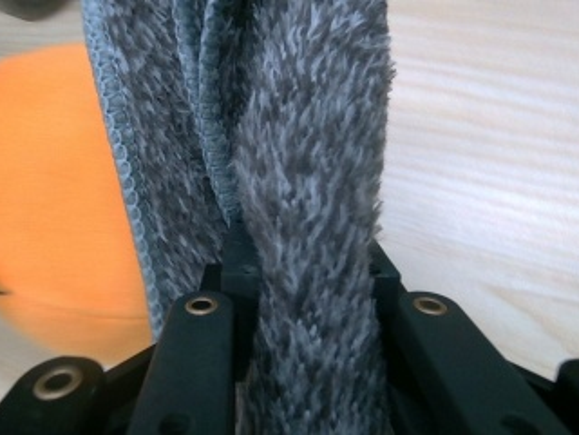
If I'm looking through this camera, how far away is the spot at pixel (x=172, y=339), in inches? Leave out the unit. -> 2.5
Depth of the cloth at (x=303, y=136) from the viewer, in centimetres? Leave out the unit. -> 7.3
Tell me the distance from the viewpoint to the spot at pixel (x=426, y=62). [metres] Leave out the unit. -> 0.229
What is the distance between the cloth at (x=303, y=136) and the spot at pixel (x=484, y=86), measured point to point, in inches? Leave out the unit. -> 7.4
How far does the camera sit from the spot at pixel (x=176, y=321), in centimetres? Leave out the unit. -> 6.8
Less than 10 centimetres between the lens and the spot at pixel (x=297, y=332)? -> Yes
